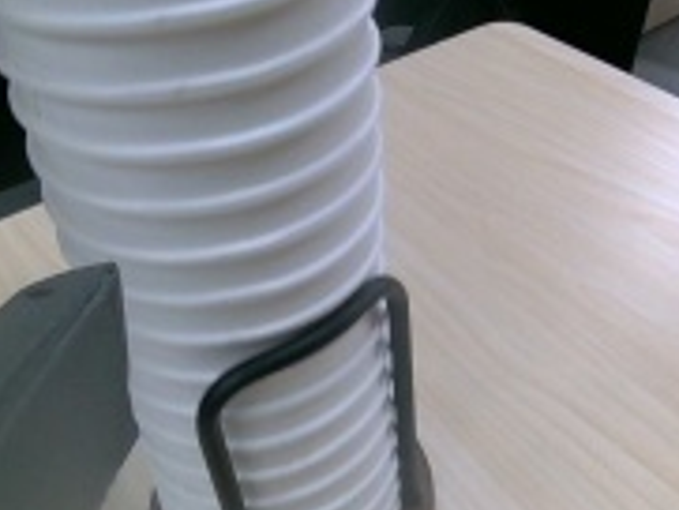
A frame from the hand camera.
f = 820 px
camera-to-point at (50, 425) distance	7.6 centimeters
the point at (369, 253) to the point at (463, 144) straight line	29.3 centimeters
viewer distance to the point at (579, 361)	35.8 centimeters
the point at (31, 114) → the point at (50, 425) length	11.7 centimeters
